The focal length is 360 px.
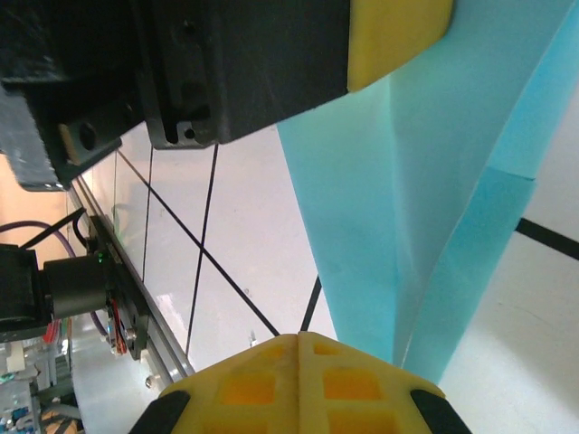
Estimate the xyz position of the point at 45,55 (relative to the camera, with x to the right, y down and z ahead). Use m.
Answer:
(-0.042, -0.029, 0.061)

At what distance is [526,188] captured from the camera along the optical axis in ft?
0.290

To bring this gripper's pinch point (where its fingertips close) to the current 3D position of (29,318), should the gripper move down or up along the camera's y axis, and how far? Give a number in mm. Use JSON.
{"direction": "down", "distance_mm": 55}

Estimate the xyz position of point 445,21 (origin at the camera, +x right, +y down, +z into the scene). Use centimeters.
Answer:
(4.2, -5.4, 9.6)

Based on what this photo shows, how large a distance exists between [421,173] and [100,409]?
687 millimetres

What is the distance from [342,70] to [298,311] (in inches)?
4.36

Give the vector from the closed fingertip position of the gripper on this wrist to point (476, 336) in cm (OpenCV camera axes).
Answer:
(5.2, -0.1, 0.9)

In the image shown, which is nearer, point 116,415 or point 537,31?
point 537,31

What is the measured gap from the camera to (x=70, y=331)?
76.1 centimetres

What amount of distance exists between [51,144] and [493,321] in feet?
0.379

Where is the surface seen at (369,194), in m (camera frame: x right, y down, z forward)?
(0.028, -0.009, 0.126)

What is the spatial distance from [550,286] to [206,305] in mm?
195

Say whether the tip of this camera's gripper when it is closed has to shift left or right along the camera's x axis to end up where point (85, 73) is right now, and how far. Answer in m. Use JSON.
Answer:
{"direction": "left", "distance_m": 0.041}

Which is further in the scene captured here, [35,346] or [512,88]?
[35,346]

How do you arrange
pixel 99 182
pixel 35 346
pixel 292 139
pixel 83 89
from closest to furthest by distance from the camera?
pixel 83 89 → pixel 292 139 → pixel 99 182 → pixel 35 346

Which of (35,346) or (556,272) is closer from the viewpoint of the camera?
(556,272)

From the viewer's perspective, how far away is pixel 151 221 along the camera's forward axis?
30.3 centimetres

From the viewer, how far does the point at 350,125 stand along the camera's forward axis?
12.8cm

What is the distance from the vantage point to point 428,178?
0.109m

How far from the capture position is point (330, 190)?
0.139 meters

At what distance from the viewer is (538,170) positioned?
8.6 cm

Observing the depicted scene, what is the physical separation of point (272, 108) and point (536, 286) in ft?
0.261

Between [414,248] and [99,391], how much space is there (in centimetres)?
64.8

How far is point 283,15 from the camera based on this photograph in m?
0.077

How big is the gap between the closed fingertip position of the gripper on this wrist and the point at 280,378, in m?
0.026

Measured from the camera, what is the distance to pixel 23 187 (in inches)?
2.98

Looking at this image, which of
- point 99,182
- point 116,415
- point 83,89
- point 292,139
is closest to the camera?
point 83,89
